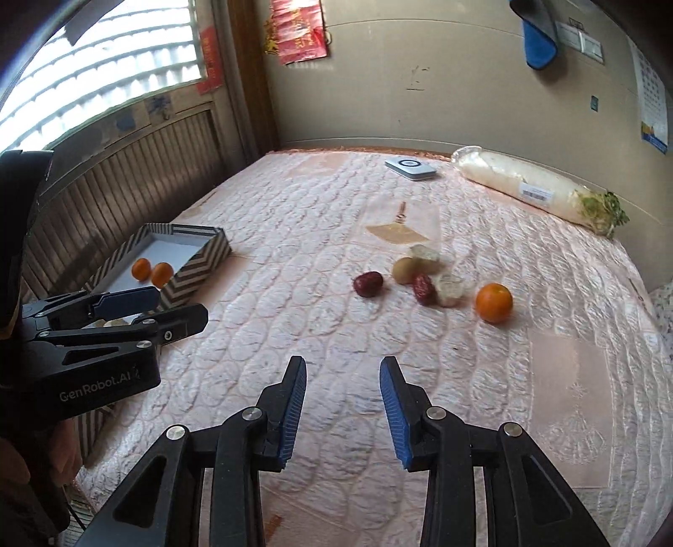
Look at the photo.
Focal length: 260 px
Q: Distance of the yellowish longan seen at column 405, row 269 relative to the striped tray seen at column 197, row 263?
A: approx. 22 centimeters
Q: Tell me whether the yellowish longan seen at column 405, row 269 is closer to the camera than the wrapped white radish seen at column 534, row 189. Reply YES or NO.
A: YES
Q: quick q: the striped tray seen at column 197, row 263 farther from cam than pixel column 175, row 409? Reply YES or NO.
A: YES
